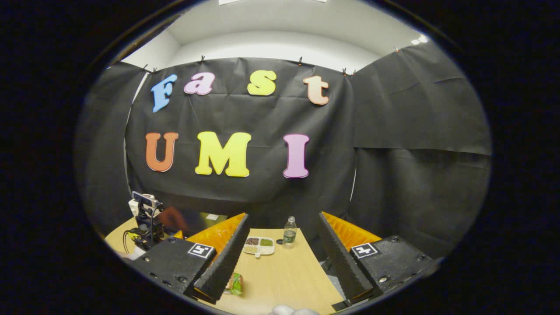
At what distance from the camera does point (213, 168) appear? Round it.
76 cm

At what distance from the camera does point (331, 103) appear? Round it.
85 cm

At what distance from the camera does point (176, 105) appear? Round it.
70 cm

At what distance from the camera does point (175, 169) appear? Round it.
71 cm

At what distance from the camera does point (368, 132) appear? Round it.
72 cm

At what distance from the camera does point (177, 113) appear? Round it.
70 cm

